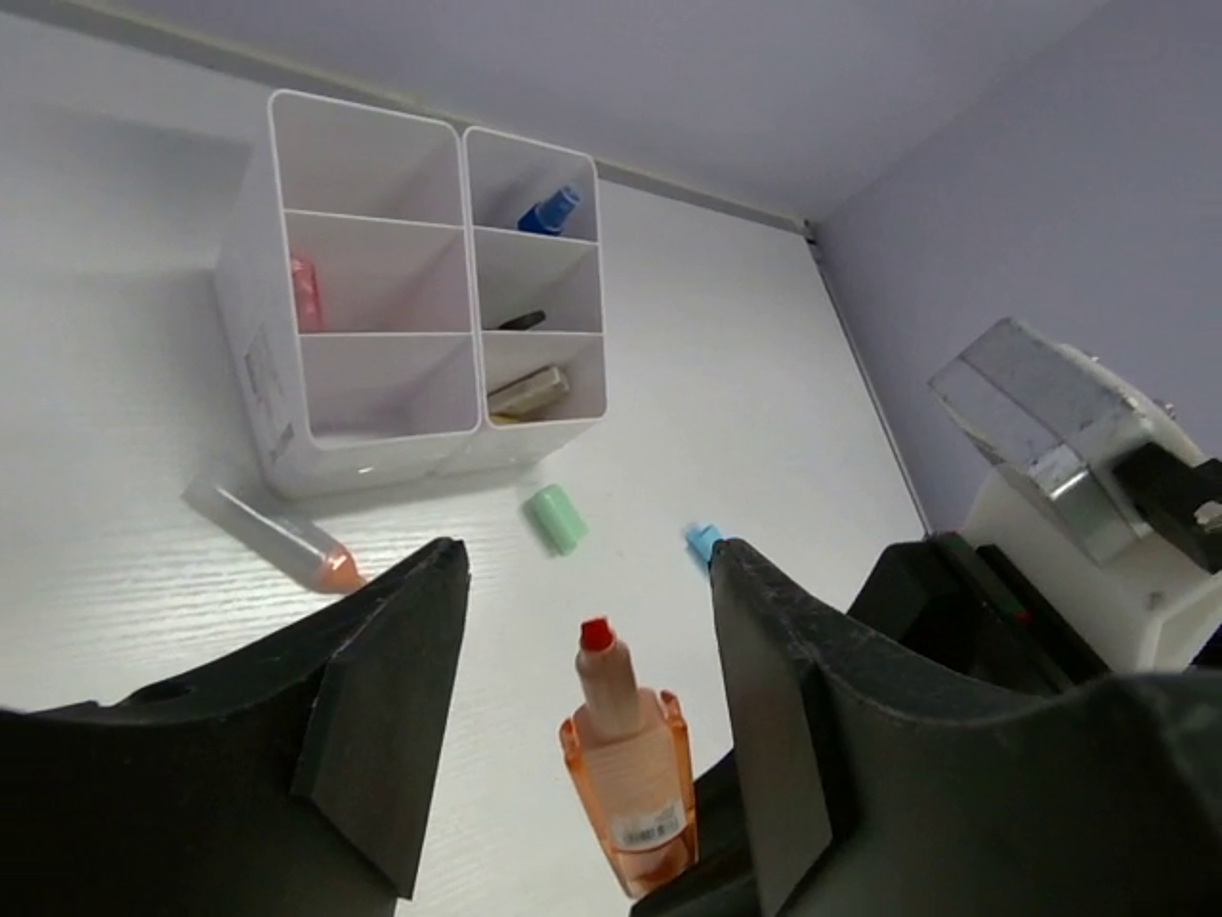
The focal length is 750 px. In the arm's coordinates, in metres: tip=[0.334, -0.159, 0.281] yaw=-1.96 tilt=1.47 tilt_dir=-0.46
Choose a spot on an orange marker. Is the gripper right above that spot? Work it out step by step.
Orange marker: pixel (287, 539)
Going straight down, the gripper lands at: (248, 762)
Error right in the image ≈ -0.009 m, after correcting for the viewing angle (in raw pixels, the point is right of the landing spot)
Error up in the image ≈ 0.106 m
Image right, in the arm's axes = (cos(yaw), sin(yaw)) = (cos(-1.96), sin(-1.96)) = (-0.379, -0.925)
Image up, in the arm's axes = (-sin(yaw), cos(yaw)) = (0.925, -0.379)
Move = error right * image right + error up * image up = -0.009 * (-0.379, -0.925) + 0.106 * (0.925, -0.379) = (0.101, -0.032) m
Goal = tip + move = (0.334, -0.159) + (0.101, -0.032) = (0.435, -0.191) m
Distance to move = sqrt(0.101^2 + (-0.032)^2) = 0.106 m
Lined up (within 0.02 m)? 0.106 >= 0.02, so no
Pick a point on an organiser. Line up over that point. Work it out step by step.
Organiser: pixel (417, 339)
Going straight down, the gripper lands at: (248, 762)
Error right in the image ≈ 0.013 m
Error up in the image ≈ 0.190 m
Image right, in the arm's axes = (cos(yaw), sin(yaw)) = (cos(-1.96), sin(-1.96)) = (-0.379, -0.925)
Image up, in the arm's axes = (-sin(yaw), cos(yaw)) = (0.925, -0.379)
Move = error right * image right + error up * image up = 0.013 * (-0.379, -0.925) + 0.190 * (0.925, -0.379) = (0.171, -0.084) m
Goal = tip + move = (0.334, -0.159) + (0.171, -0.084) = (0.505, -0.243) m
Distance to move = sqrt(0.171^2 + (-0.084)^2) = 0.191 m
Lined up already (within 0.02 m)? 0.191 >= 0.02, so no
